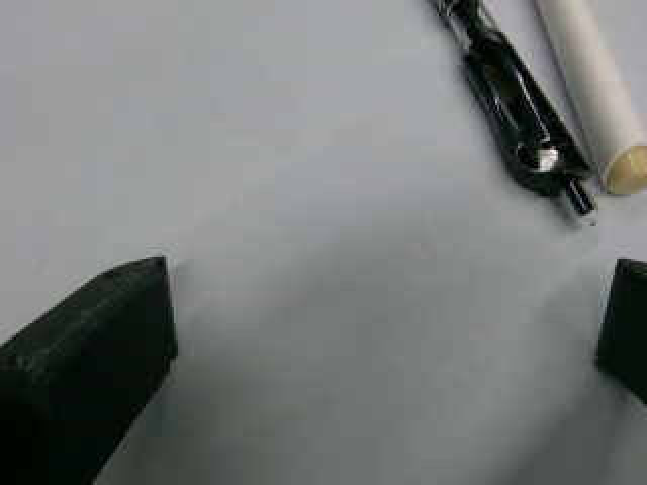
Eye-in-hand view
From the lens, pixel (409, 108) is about 5.1 in away.
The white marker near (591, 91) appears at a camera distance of 4.5 in.
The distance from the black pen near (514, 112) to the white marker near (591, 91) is 0.8 in.
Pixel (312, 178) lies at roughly 4.7 in from the camera.
